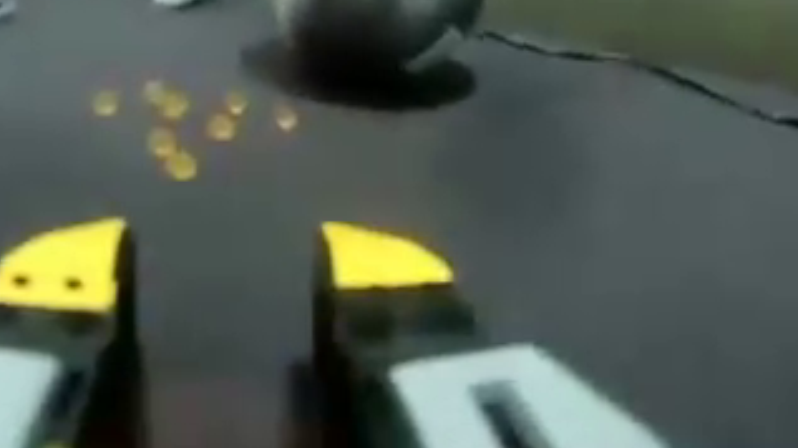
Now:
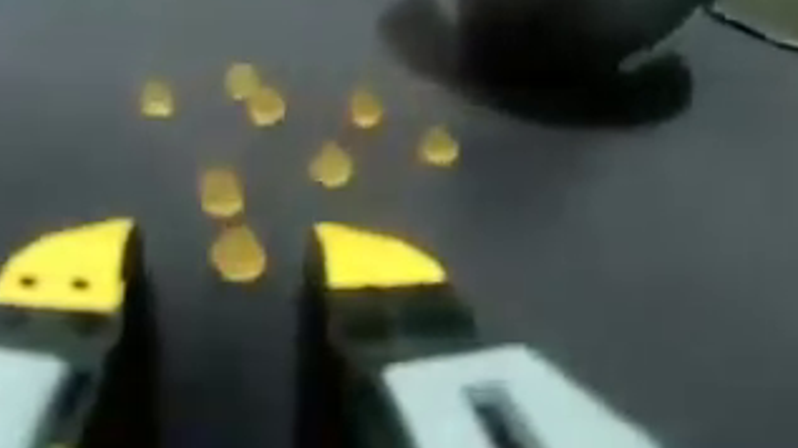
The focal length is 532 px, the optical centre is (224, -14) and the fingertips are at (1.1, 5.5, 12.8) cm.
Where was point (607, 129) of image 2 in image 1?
[408, 112]
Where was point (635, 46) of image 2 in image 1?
[414, 57]
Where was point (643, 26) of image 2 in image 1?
[421, 45]
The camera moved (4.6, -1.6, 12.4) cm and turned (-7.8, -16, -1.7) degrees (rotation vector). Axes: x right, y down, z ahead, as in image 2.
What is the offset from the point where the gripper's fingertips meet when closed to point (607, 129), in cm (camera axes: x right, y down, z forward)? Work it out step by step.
Match in image 1: (408, 112)
Lens distortion: too large to triangulate
Depth ≈ 19.6 cm
Right of the camera ≈ 18.0 cm
Down from the camera ≈ 6.8 cm
Offset = (right, down, depth) − fingertips = (18.0, 6.8, 19.6) − (1.1, 5.5, 12.8) = (16.9, 1.3, 6.8) cm
Would closing now pinch that exact spot? no
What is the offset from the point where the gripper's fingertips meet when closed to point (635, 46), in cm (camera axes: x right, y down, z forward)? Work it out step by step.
Match in image 1: (414, 57)
Lens distortion: too large to triangulate
Depth ≈ 17.8 cm
Right of the camera ≈ 17.7 cm
Down from the camera ≈ 2.6 cm
Offset = (right, down, depth) − fingertips = (17.7, 2.6, 17.8) − (1.1, 5.5, 12.8) = (16.6, -2.9, 5.0) cm
Would closing now pinch that exact spot? no
